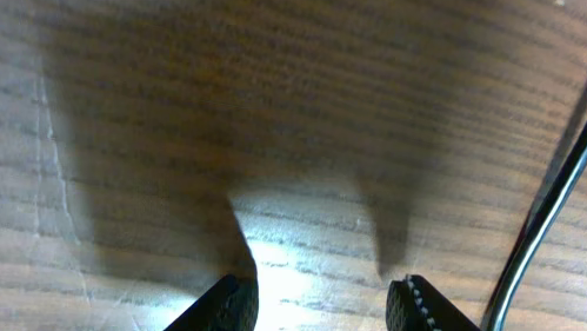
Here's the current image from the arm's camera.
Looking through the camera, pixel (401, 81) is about 8 centimetres away.
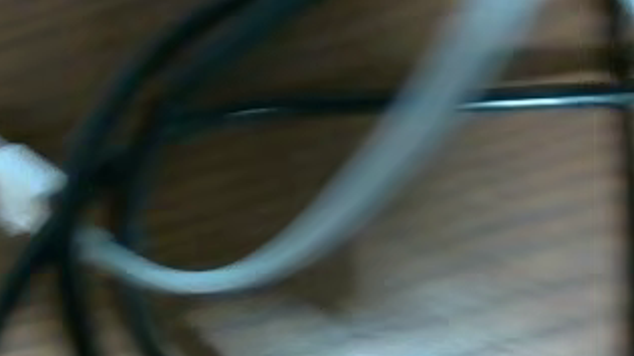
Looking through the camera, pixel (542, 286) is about 13 centimetres away.
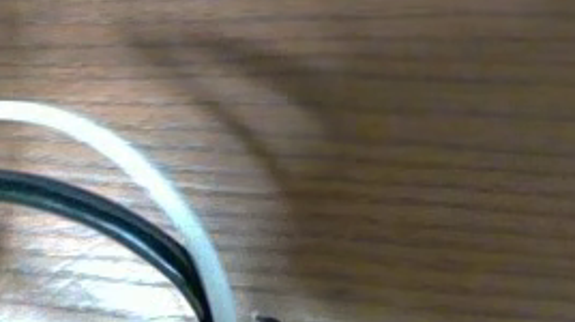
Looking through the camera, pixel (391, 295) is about 14 centimetres away.
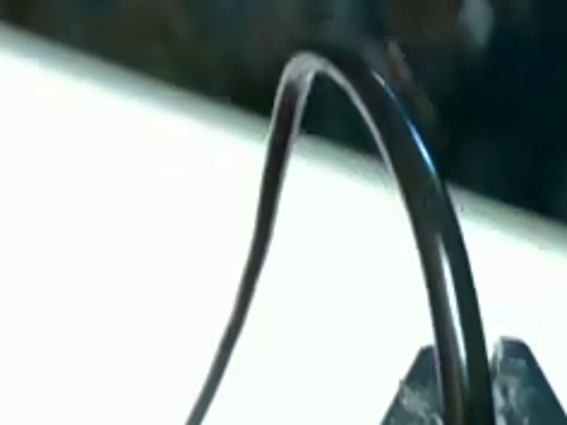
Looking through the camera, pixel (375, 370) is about 57 centimetres away.
